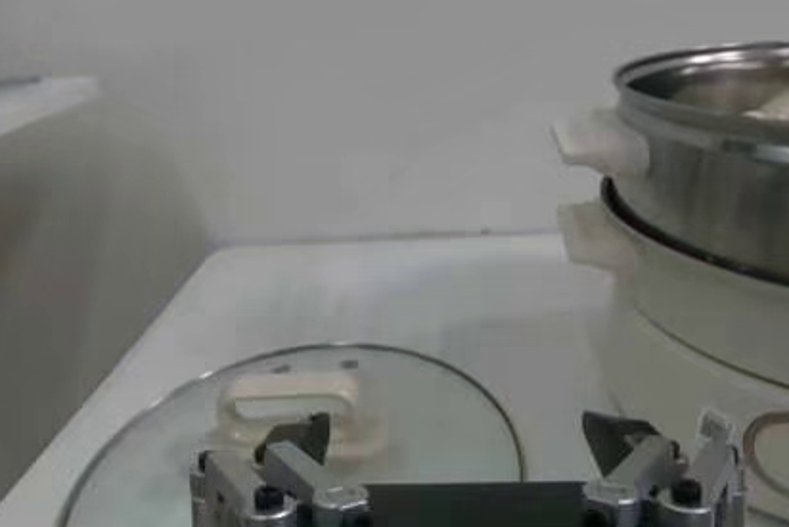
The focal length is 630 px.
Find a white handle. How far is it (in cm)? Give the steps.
Location: (600, 146)
Opposite edges: (556, 142), (646, 142)
Span in pixels = 646 - 556 = 90 px
Actual span: about 4.9 cm
Distance from the camera = focal length * actual span / span in pixels = 630 * 4.9 / 90 = 34.3 cm
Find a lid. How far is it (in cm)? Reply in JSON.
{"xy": [422, 430], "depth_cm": 43.4}
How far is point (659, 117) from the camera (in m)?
0.313
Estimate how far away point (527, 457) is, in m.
0.406
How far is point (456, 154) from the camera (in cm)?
69.8
